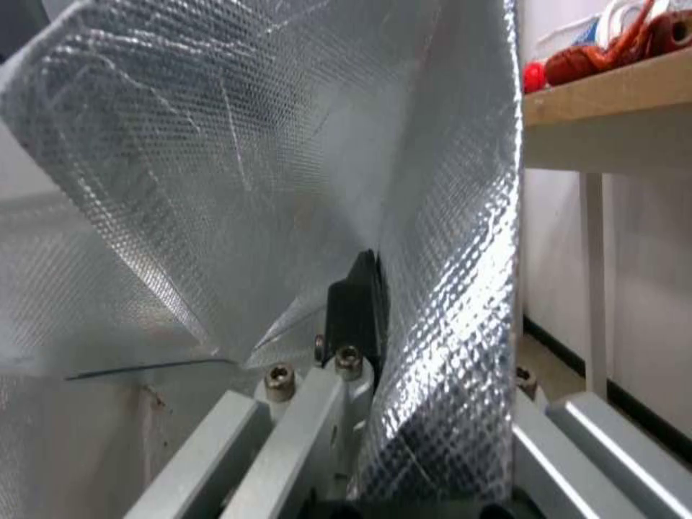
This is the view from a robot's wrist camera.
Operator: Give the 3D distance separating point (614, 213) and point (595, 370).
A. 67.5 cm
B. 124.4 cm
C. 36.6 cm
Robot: C
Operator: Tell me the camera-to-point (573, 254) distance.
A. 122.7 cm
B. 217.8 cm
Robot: A
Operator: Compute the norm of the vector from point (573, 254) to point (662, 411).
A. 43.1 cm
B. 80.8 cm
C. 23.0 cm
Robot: A
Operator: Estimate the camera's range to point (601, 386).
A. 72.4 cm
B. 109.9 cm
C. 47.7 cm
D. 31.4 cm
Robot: B
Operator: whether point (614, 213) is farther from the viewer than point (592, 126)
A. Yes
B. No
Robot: A
